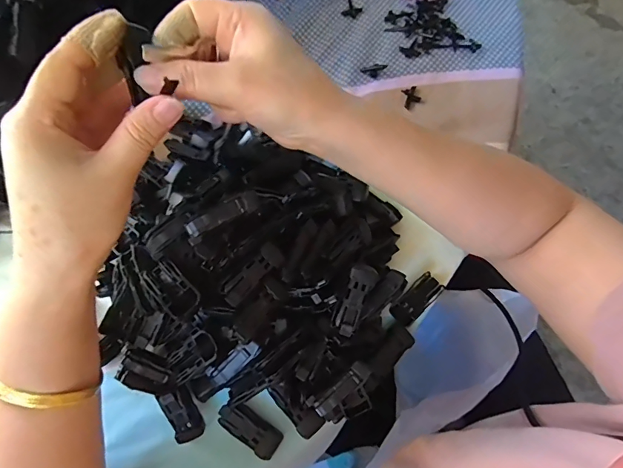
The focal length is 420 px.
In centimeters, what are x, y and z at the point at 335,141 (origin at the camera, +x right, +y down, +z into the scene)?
(1.4, -5.5, 24.8)

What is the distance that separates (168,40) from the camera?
223mm

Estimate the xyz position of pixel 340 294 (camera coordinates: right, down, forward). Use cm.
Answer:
(1.9, 4.0, 27.8)

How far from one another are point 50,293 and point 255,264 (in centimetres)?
11.0

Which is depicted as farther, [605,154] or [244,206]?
[605,154]

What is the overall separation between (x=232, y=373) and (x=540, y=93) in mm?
1469

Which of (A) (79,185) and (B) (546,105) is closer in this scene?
(A) (79,185)

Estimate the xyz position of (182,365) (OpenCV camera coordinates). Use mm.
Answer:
(-92, 93, 298)

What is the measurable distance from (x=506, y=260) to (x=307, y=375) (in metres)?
0.175

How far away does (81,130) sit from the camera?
0.228m

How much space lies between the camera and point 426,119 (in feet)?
1.302

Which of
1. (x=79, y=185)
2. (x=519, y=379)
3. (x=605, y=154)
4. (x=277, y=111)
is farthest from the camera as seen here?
(x=605, y=154)

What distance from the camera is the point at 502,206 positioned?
302mm

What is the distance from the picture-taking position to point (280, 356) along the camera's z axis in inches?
10.70

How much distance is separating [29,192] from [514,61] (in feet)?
1.441

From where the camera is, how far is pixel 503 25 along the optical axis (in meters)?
0.447

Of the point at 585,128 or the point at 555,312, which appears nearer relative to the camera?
the point at 555,312

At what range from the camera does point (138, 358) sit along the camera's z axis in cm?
28.5

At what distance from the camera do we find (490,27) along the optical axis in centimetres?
44.4

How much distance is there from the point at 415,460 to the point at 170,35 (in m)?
0.327

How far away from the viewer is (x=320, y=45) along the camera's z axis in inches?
17.26

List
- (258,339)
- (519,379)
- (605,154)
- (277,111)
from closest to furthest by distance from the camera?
(277,111) → (258,339) → (519,379) → (605,154)

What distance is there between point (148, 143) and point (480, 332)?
52.4 cm
